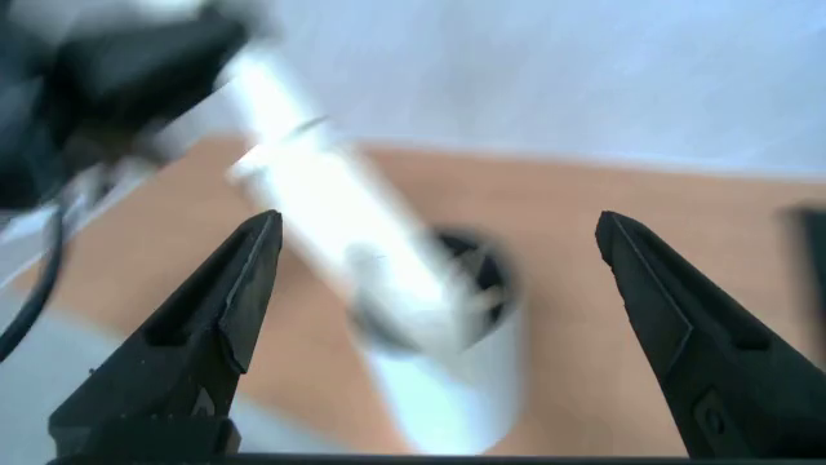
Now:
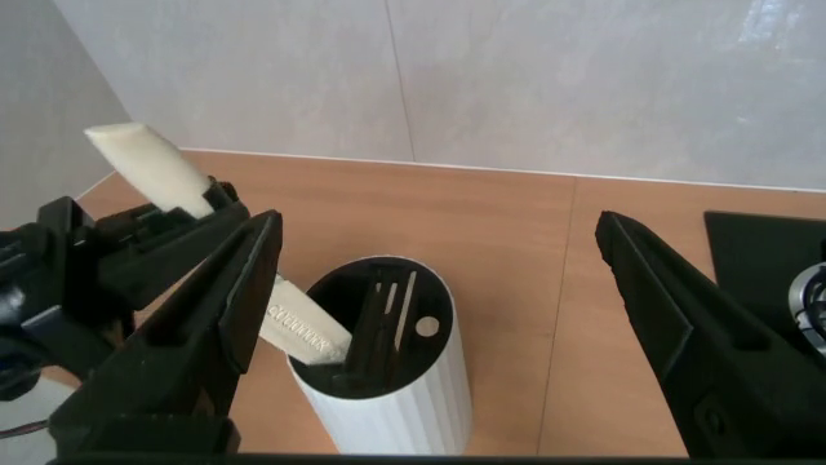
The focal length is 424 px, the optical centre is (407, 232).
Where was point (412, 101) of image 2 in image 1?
[473, 85]
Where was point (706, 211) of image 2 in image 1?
[792, 210]
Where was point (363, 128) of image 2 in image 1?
[420, 111]
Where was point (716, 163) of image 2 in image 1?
[805, 158]
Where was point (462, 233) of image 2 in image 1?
[518, 220]
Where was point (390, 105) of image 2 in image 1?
[450, 88]
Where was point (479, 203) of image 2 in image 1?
[536, 191]
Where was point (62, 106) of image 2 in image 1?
hidden
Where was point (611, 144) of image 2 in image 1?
[683, 134]
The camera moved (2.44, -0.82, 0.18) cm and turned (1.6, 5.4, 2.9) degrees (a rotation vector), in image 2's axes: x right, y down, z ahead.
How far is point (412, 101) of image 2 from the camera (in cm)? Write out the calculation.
Match in image 1: (473, 85)
Lens distortion: small
Without the rotation = (473, 85) rotated by (-1.6, -5.4, -2.9) degrees = (425, 97)
Parallax in x = 425 - 412 = 13 px
Pixels from centre = 425 - 407 = 18 px
Depth = (focal length × move right - pixels from centre × move ahead) / parallax = (424 × 2.44 - 18 × 0.18) / 13 = (1034.56 - 3.24) / 13 = 1031.32 / 13 = 79.3 cm
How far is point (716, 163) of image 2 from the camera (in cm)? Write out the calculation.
Match in image 1: (805, 158)
Lens distortion: too large to triangulate
Depth by eye ≈ 63.9 cm
